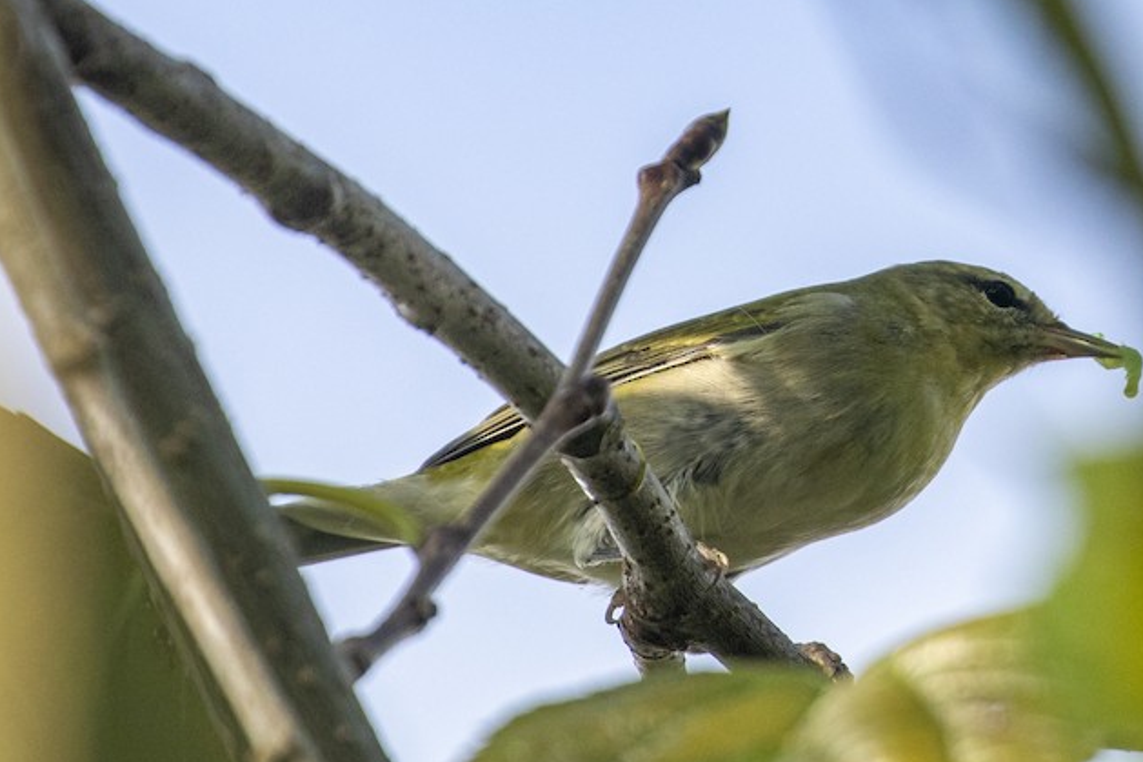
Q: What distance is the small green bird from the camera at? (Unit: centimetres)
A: 40.6 centimetres
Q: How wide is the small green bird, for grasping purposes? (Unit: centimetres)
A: 3.2 centimetres
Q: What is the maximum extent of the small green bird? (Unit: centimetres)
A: 11.0 centimetres
